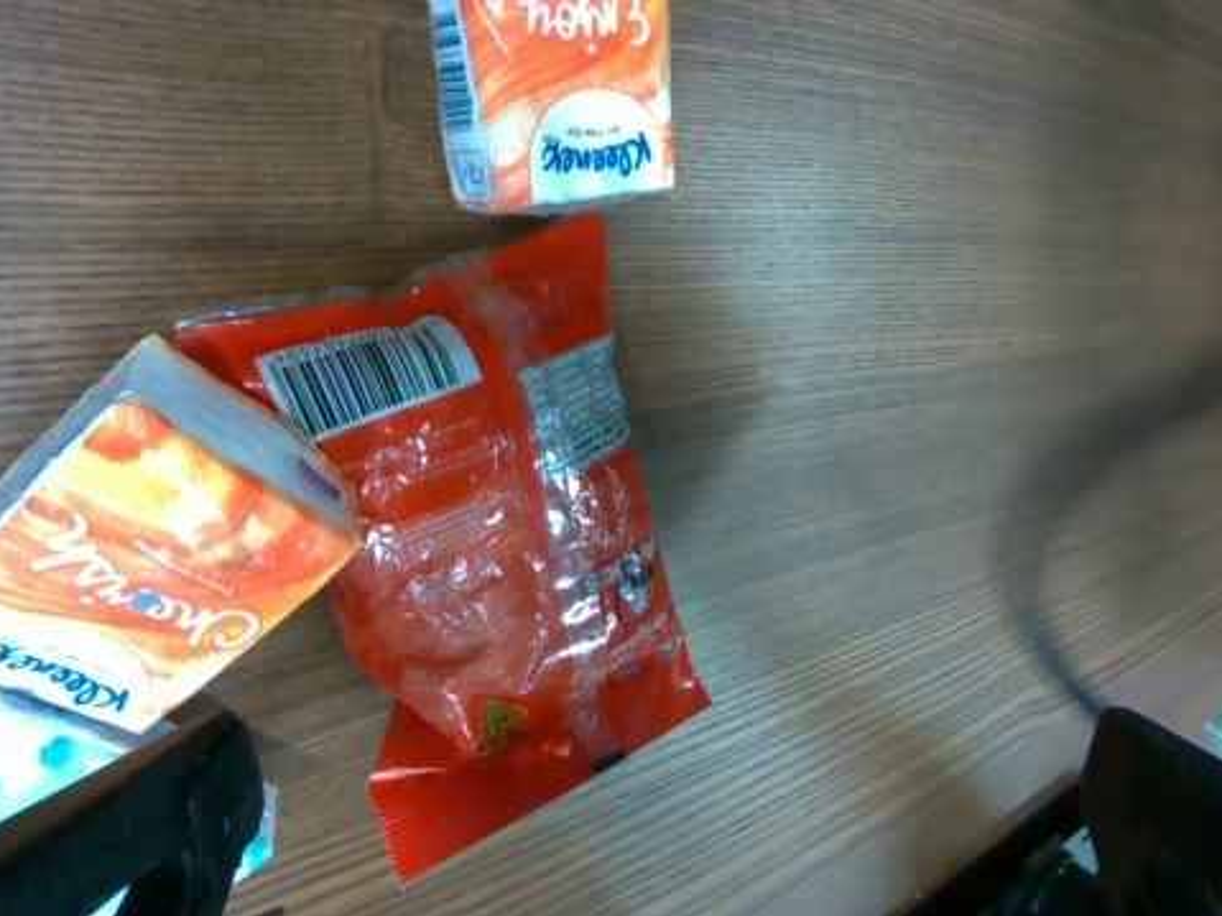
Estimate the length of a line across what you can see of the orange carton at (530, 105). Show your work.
Real size ≈ 5.5 cm
Edge pixels: (440, 108), (670, 101)
Apparent size = √((670 − 440)² + (108 − 101)²) = 230 px
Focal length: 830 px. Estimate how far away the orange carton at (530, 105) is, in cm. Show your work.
Depth = focal length × real size / apparent size = 830 × 5.5 / 230 = 19.8 cm
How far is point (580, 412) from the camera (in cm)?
21.4
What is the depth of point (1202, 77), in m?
0.43
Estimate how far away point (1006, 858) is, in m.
0.56
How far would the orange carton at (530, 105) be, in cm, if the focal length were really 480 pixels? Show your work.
Depth = focal length × real size / apparent size = 480 × 5.5 / 230 = 11.5 cm
